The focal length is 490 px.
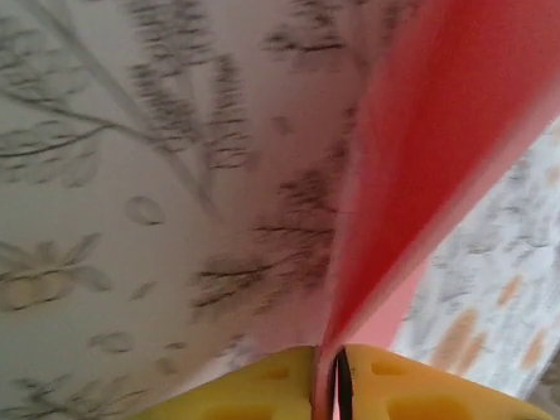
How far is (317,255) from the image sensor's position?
0.11m

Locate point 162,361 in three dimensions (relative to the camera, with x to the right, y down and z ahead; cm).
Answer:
(-2.1, 2.7, 9.2)

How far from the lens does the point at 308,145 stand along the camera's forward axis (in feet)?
0.30

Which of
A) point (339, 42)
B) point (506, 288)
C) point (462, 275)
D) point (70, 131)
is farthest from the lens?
point (506, 288)

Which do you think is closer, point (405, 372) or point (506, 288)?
point (405, 372)

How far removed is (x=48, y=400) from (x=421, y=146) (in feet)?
0.28

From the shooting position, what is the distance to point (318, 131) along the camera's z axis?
92mm

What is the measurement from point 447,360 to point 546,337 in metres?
0.25

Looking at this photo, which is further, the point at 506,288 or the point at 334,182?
the point at 506,288

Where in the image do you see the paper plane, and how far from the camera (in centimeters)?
(510, 67), 10.5 centimeters

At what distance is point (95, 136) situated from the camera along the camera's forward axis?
0.06 m

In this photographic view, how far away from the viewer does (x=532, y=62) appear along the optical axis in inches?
4.12

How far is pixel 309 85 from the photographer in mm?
85

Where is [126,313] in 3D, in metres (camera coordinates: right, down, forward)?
(-0.024, 0.016, 0.081)

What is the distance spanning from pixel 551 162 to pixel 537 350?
271 mm

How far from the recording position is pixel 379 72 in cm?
9.6

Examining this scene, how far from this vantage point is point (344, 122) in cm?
9.6
